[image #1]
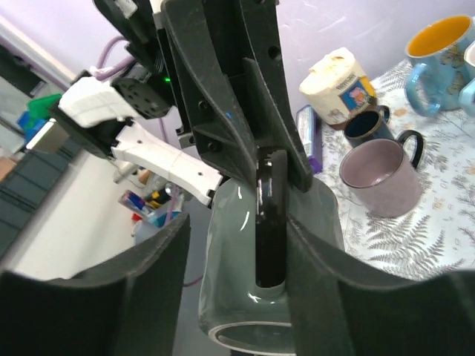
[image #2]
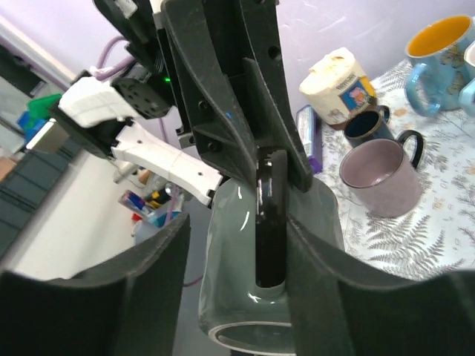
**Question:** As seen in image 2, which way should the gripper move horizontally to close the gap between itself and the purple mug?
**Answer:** right

